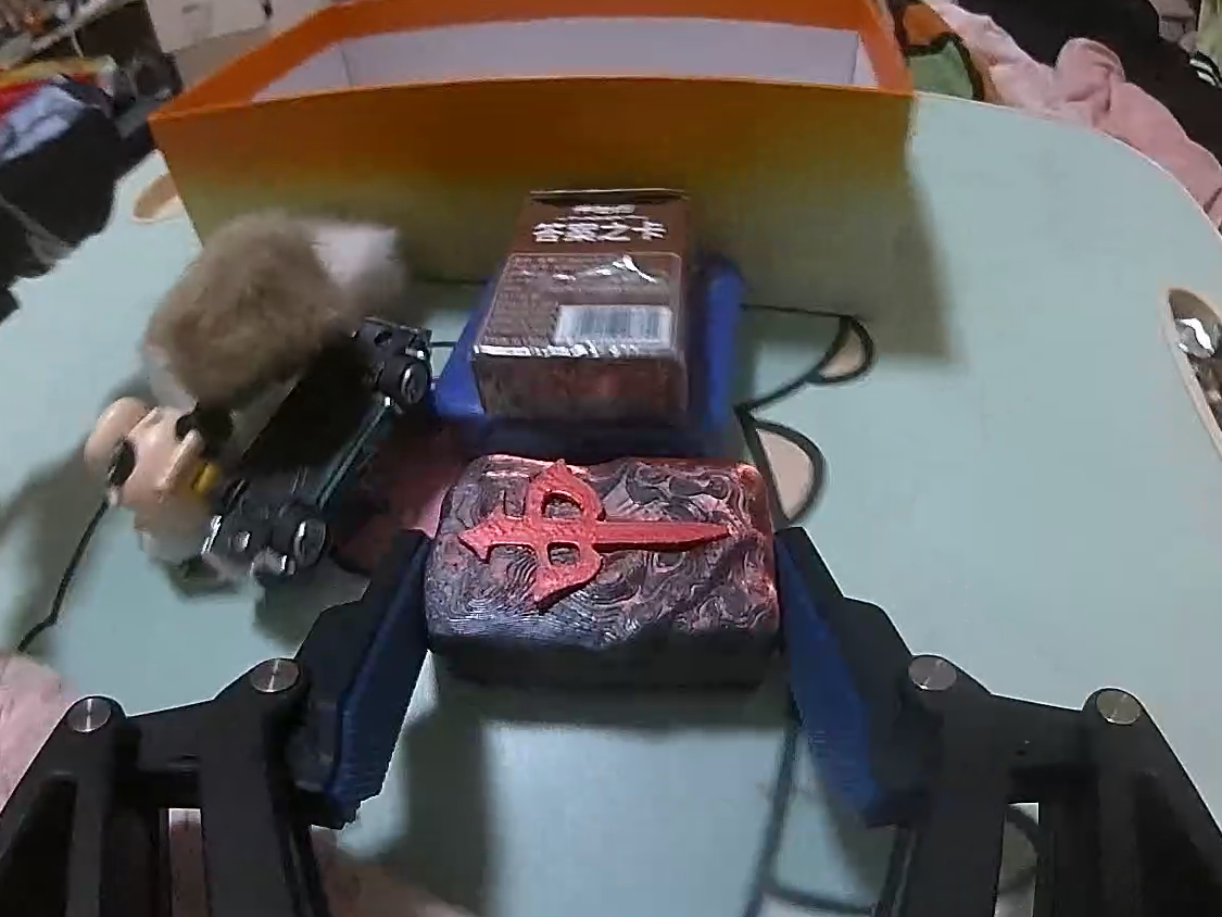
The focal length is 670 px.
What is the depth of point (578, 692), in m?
0.116
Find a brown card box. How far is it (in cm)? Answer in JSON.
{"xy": [584, 330], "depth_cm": 12.6}
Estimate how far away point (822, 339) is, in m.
0.176
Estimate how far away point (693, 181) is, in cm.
16.1
